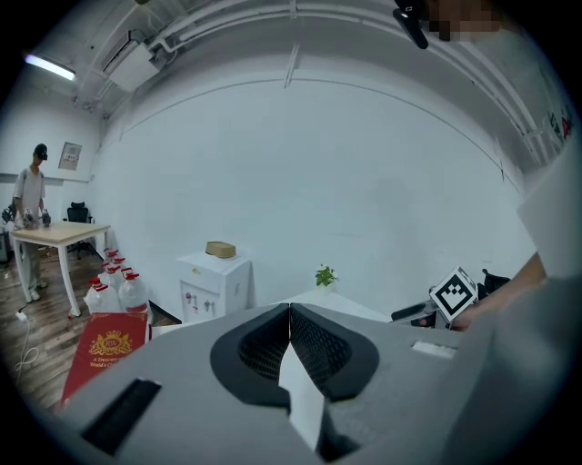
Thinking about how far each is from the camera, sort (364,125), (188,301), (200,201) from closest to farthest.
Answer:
(188,301)
(364,125)
(200,201)

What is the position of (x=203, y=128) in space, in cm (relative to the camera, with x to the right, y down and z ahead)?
(-68.5, -82.4, 81.7)

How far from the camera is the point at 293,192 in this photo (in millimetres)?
770

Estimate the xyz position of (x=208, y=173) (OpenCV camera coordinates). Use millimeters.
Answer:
(-567, -418, 830)

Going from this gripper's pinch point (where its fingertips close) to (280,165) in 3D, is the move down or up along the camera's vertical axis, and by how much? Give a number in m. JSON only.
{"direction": "up", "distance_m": 0.455}

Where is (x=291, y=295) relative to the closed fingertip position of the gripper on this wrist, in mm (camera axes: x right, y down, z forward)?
(-1, 340, 703)

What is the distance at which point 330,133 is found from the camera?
2.352 feet

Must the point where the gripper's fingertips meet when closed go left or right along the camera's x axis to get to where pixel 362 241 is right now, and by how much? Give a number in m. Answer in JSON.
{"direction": "right", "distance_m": 0.407}

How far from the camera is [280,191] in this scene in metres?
0.779

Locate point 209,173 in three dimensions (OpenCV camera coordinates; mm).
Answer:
(-559, -417, 829)

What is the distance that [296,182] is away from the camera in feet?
2.506

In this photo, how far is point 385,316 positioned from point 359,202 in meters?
0.605

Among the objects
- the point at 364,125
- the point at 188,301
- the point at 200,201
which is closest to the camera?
the point at 188,301

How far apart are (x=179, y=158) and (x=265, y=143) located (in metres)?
0.756

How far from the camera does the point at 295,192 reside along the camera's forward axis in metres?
0.769

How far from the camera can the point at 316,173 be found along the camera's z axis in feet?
2.447

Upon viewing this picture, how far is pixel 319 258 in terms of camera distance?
2.549ft

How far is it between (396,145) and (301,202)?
739mm

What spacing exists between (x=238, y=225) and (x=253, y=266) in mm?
272

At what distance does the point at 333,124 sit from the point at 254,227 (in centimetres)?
81.7

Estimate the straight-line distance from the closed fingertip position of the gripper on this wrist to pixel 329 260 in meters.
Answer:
0.704

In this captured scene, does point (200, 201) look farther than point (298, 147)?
Yes

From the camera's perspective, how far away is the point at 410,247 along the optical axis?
2.282 ft

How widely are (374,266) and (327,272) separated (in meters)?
0.335

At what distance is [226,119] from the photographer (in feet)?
2.591

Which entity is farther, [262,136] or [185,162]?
[185,162]
